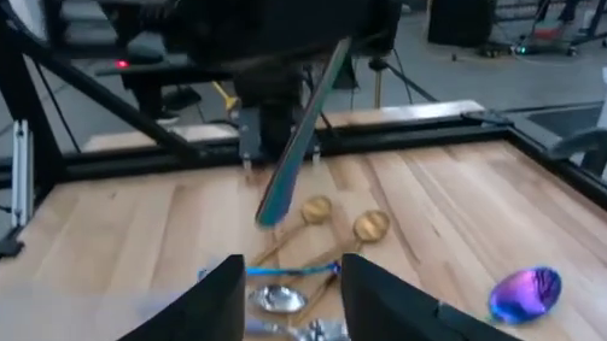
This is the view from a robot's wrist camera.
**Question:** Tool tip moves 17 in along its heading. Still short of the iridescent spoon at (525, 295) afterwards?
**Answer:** no

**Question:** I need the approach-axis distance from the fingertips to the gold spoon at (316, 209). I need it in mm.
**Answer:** roughly 347 mm

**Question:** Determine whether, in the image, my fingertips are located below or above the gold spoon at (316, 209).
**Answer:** below

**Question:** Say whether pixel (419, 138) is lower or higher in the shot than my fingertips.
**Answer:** higher

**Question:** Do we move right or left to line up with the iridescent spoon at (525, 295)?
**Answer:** right

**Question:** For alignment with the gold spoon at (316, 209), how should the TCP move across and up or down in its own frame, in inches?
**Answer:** right: 2.2 in, then down: 4.7 in

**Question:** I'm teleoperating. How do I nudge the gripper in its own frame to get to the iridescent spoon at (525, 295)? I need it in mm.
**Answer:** right: 215 mm, then down: 136 mm, then forward: 186 mm

